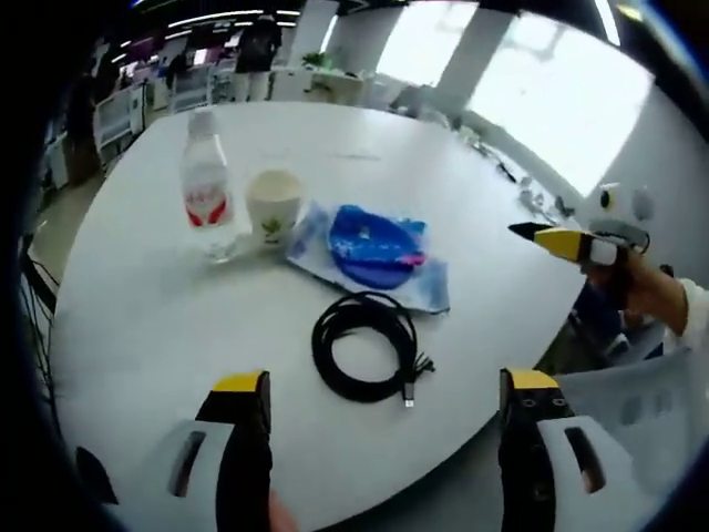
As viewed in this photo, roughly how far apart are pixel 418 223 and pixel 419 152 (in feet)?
1.663

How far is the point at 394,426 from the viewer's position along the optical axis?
0.195 m

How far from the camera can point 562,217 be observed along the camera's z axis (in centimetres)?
103.1

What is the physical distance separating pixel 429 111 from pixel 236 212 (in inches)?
85.25

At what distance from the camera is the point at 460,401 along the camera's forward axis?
0.229 m

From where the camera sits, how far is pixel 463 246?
42.2cm

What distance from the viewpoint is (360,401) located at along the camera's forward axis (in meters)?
0.202

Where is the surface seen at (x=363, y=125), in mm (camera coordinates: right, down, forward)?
(-47, -536, 734)

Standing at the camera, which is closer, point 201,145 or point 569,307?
point 201,145

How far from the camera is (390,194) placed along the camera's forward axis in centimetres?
45.3

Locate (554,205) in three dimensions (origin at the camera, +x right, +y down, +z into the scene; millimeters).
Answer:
(1130, -432, 1138)

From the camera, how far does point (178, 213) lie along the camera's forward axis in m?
0.260

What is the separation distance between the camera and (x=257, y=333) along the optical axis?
21.1cm

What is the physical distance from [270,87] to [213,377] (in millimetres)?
3141

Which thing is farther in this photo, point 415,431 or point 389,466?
point 415,431

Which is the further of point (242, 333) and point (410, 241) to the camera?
point (410, 241)

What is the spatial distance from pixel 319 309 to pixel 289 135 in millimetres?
513

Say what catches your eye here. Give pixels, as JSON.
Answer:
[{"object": "water bottle", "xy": [207, 188]}, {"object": "round white table", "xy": [143, 323]}]
